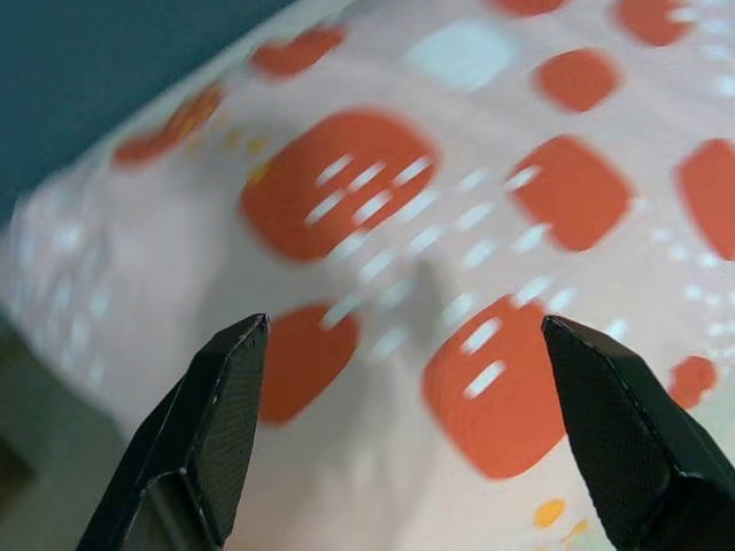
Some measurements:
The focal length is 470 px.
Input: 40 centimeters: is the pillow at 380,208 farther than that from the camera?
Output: nope
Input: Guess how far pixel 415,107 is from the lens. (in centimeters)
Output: 20.6 centimeters
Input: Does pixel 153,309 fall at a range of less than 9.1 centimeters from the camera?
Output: nope
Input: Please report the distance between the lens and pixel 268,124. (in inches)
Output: 8.1 inches
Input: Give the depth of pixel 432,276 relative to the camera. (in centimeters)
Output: 17.7 centimeters
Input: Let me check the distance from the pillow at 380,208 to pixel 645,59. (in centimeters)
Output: 15.7 centimeters
